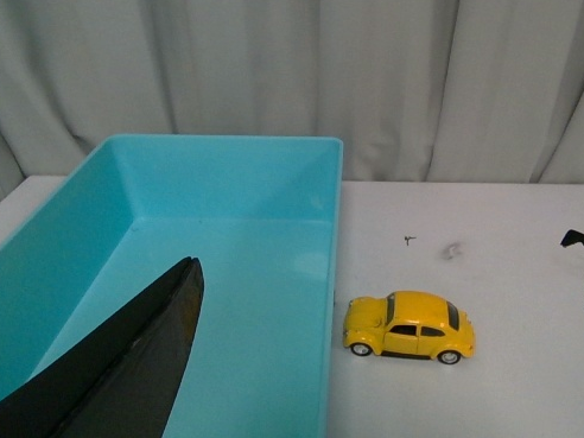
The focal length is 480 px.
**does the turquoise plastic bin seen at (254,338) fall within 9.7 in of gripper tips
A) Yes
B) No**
B

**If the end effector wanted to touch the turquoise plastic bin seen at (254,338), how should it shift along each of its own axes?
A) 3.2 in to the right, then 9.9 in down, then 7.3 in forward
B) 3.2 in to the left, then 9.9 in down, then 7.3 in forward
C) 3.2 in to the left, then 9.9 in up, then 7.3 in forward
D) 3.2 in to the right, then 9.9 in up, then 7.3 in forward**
B

